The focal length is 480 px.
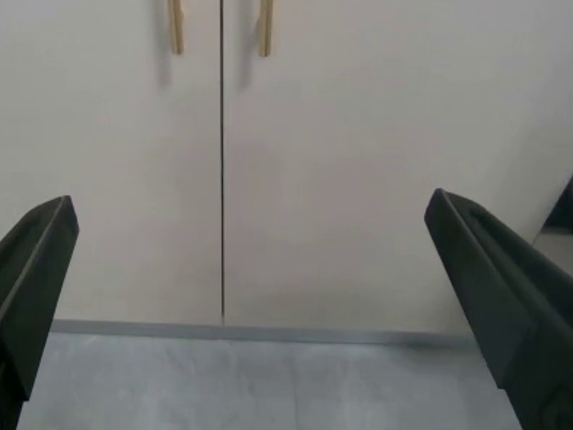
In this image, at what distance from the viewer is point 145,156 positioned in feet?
1.657

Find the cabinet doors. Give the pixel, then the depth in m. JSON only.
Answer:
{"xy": [220, 137], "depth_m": 0.497}

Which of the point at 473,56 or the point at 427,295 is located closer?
the point at 473,56

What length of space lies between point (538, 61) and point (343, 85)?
0.175m

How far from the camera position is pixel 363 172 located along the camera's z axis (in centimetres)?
53.8

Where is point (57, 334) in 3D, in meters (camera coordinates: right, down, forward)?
(-0.386, 0.202, 0.752)

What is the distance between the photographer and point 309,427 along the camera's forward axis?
0.703m

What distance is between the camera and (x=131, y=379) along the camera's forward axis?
71.5 cm

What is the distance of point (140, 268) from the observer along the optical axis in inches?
24.31

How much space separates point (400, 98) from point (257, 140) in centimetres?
14.5

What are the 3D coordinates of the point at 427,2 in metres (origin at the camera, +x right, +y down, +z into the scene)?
(0.117, -0.179, 0.425)

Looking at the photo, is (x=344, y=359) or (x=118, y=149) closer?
(x=118, y=149)

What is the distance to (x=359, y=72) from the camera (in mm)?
461

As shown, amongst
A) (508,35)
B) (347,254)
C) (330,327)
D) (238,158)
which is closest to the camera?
(508,35)

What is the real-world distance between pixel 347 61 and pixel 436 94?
95mm

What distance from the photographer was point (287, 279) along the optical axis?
64.6cm

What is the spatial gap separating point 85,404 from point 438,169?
591mm

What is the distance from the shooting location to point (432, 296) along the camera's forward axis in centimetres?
68.6
